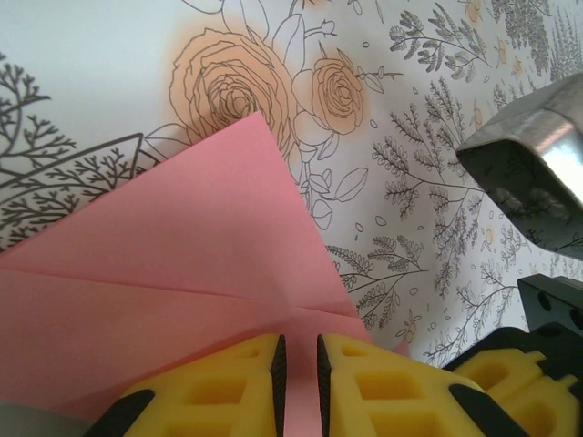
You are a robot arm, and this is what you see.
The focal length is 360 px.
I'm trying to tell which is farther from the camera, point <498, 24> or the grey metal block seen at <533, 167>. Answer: point <498, 24>
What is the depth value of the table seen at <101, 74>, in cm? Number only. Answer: 7.3
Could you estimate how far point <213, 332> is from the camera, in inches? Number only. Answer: 3.2
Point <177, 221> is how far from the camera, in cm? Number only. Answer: 7.7
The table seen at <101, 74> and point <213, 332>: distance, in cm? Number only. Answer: 6.1
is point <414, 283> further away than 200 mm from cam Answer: No.
